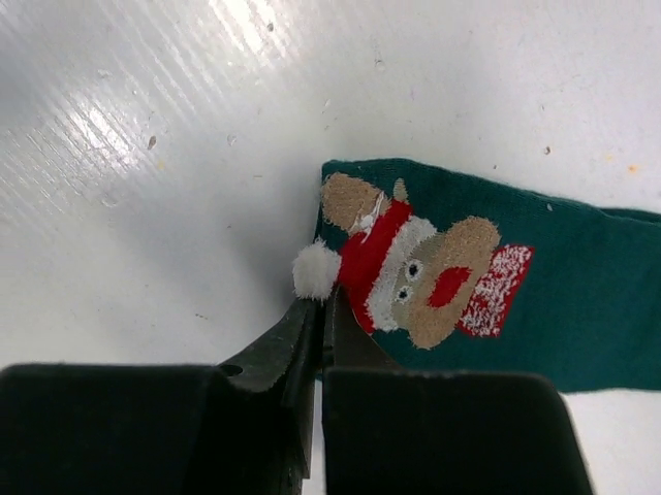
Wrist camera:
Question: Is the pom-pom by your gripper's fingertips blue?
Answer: No, the pom-pom is white.

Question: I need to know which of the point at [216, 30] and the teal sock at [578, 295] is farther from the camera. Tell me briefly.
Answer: The teal sock at [578, 295], it's more distant.

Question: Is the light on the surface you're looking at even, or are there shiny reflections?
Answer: Shiny reflections at the upper left

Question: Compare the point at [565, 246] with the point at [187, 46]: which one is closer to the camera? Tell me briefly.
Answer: The point at [187, 46] is nearer the lens.

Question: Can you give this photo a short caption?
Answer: Gripper at a festive green sock

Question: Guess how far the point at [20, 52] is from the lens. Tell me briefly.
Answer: 0.109 m or so.

